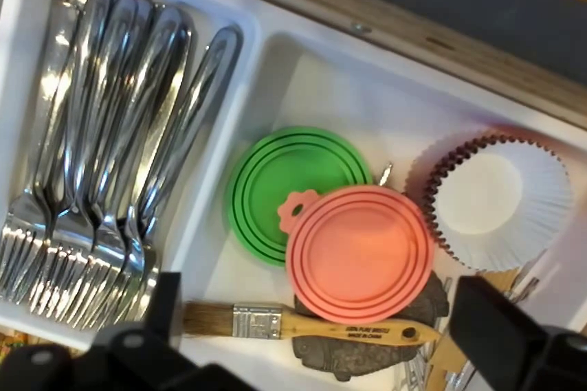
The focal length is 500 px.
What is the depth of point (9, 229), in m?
0.300
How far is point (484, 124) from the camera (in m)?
0.293
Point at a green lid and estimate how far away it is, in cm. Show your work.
Location: (302, 159)
Endpoints: (236, 234), (340, 137)
Size in pixels = √((340 - 236)² + (234 - 137)²) = 142 px
Physical size ≈ 8.5 cm
Distance = focal length × physical size / size in pixels = 500 × 8.5 / 142 = 29.9 cm
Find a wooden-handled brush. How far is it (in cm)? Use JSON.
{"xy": [268, 321], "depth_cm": 33.0}
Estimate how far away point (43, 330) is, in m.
0.304
